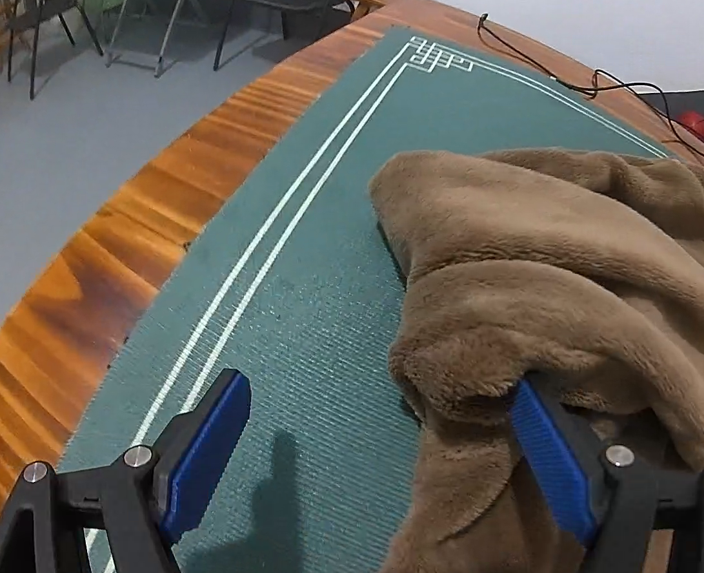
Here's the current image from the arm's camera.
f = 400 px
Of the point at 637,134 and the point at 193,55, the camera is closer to the point at 637,134.
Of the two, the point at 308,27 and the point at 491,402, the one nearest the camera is the point at 491,402.
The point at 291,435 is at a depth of 14.3 cm.
